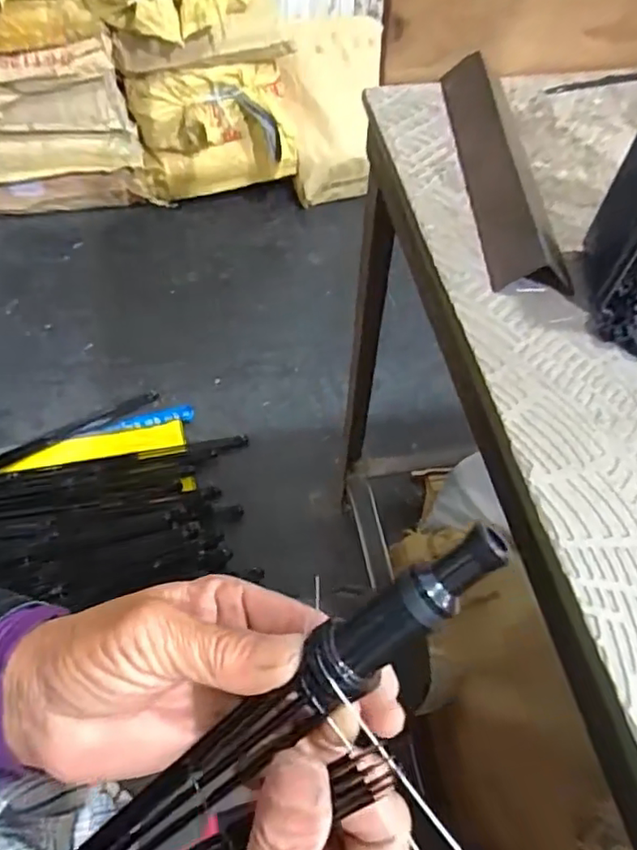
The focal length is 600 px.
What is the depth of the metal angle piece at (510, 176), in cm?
42.9
